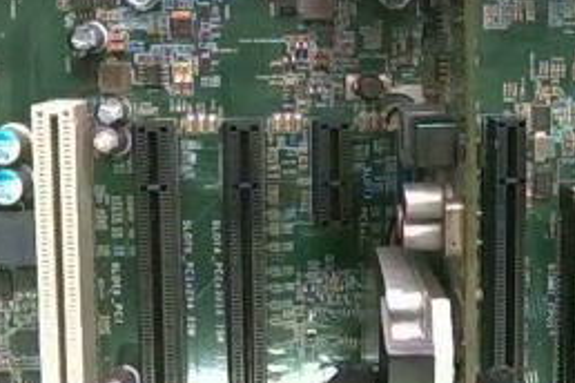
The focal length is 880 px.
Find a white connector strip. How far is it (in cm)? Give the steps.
Pixel: (59, 119)
Edges: (39, 292), (94, 290)
Size in the image = √((94 − 39)² + (292 − 290)²) = 55 px
Real size ≈ 1.3 cm
Distance from the camera = focal length × real size / size in the image = 880 × 1.3 / 55 = 20.8 cm
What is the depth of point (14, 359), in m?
0.206
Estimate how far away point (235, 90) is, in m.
0.207
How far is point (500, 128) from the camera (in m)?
0.209
